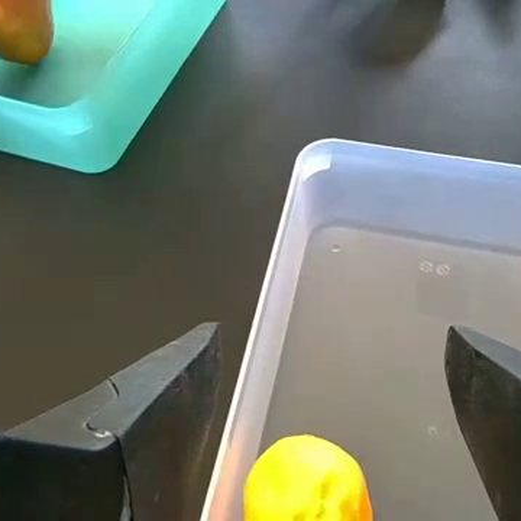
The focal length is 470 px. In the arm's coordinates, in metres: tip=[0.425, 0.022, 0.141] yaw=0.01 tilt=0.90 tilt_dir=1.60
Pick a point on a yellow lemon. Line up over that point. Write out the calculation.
Yellow lemon: at (308, 485)
Going straight down, the gripper lands at: (315, 441)
Error right in the image ≈ -0.003 m
Error up in the image ≈ -0.019 m
Image right, in the arm's axes = (cos(yaw), sin(yaw)) = (cos(0.01), sin(0.01)) = (1.000, 0.010)
Image up, in the arm's axes = (-sin(yaw), cos(yaw)) = (-0.010, 1.000)
Move = error right × image right + error up × image up = -0.003 × (1.000, 0.010) + (-0.019) × (-0.010, 1.000) = (-0.003, -0.019) m
Target = tip + move = (0.425, 0.022) + (-0.003, -0.019) = (0.422, 0.003) m
Distance to move = √((-0.003)² + (-0.019)²) = 0.019 m
Lined up already (within 0.02 m)? 0.019 < 0.02, so yes
